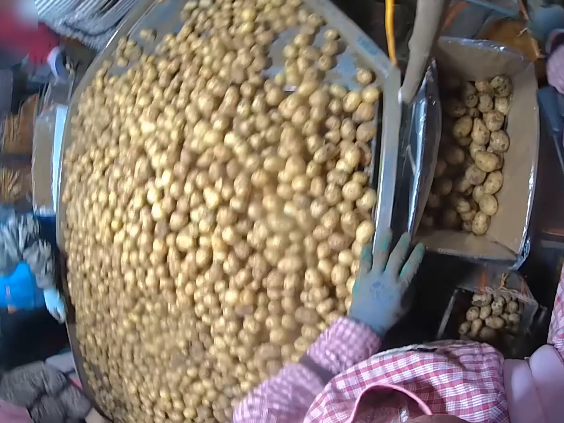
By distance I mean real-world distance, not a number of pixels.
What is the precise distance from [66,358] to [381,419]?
4.683ft

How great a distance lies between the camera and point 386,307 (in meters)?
0.42

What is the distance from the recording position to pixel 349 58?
527 mm

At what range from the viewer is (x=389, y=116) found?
463 mm

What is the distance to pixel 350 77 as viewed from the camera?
53.1cm

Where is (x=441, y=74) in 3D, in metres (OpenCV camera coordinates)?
(0.351, -0.302, 0.511)

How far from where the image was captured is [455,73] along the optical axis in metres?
0.52

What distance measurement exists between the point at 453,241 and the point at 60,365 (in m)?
1.63

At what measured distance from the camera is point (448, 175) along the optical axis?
0.60 metres

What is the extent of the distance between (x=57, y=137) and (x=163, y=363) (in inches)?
33.75

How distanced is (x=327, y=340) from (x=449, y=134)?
53.1 cm

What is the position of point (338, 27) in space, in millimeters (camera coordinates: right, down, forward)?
(111, -375, 489)

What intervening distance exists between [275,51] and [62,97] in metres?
1.25

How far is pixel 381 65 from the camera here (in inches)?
17.82

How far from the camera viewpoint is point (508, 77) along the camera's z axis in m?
0.47

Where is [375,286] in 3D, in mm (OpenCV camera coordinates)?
(149, 122, 435)

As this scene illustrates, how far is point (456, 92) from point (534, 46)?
0.983 ft

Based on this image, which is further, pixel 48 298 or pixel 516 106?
pixel 48 298

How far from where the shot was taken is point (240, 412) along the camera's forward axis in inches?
12.97
